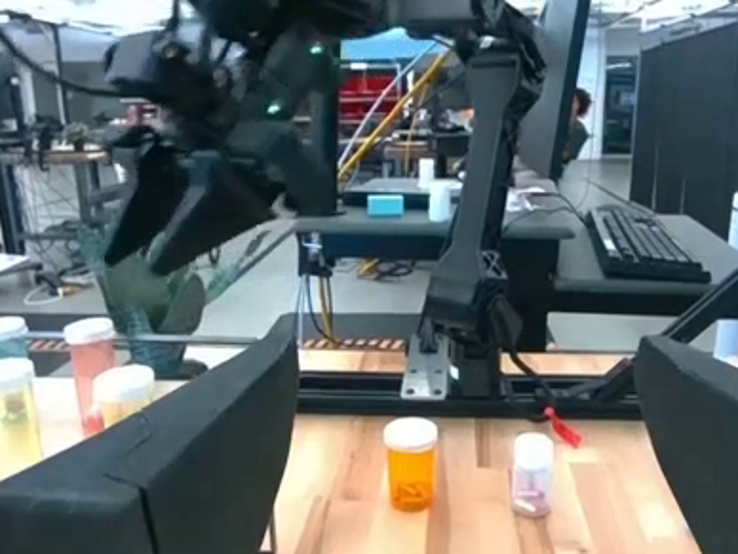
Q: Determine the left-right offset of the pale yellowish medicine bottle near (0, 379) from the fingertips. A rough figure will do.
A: 22 cm to the left
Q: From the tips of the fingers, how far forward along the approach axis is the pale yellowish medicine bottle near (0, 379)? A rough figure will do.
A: 17 cm
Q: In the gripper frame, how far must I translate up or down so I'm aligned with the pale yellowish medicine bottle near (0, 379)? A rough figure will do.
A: 11 cm down
